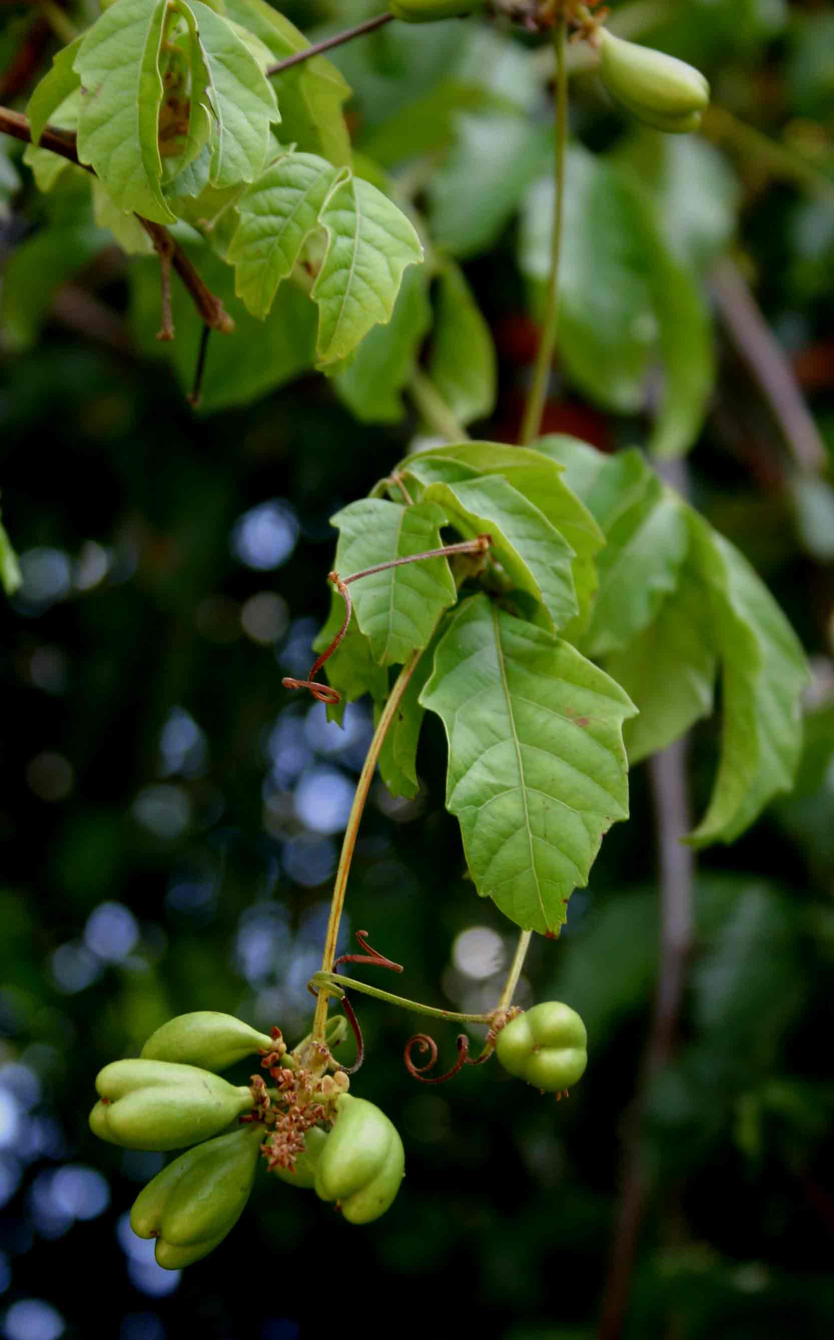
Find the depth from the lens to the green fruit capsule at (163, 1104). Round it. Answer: 0.28 metres
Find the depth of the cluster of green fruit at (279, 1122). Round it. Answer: 0.29 metres
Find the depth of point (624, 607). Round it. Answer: 0.38 metres
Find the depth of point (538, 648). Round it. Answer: 0.32 metres
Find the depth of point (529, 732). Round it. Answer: 0.32 metres
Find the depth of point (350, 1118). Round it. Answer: 0.28 metres
